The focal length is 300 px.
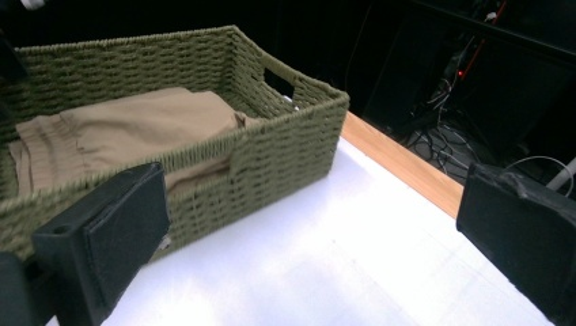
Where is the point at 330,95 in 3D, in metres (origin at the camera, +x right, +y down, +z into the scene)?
(0.051, -0.078, 0.345)

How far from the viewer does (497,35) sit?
876 mm

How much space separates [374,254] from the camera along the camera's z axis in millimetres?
320

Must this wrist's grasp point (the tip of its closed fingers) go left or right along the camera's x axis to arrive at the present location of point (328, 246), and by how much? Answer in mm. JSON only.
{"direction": "right", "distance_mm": 35}

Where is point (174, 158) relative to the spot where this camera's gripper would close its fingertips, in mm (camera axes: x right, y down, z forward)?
(-97, -10, 119)

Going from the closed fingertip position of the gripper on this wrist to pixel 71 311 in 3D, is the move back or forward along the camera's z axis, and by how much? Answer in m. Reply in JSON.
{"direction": "back", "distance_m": 0.055}

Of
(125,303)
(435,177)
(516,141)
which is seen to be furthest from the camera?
(516,141)

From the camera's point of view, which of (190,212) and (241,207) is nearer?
(190,212)

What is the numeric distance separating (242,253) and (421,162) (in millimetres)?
329

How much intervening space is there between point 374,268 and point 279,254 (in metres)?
0.100

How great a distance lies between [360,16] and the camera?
1.237 metres

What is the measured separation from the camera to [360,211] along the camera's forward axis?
0.365m

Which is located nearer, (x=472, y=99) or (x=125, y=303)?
(x=125, y=303)

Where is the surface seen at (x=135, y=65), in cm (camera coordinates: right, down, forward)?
(-21.7, -13.8, 41.8)

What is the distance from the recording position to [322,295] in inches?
11.05

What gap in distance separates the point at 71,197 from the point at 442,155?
1.728 metres

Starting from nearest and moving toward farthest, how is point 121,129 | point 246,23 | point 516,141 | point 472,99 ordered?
point 121,129, point 246,23, point 516,141, point 472,99

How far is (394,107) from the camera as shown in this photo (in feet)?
4.921

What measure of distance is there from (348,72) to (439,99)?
0.656 metres

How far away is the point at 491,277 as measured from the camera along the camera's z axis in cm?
31.3

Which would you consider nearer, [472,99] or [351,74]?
[351,74]

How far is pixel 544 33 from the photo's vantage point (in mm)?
1326

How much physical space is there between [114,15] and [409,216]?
96.9 centimetres

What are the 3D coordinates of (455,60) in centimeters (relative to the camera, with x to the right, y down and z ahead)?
(91.5, -55.7, 159.6)

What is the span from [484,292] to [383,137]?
283 millimetres

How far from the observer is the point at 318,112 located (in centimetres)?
30.9

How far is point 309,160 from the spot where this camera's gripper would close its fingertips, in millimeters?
240
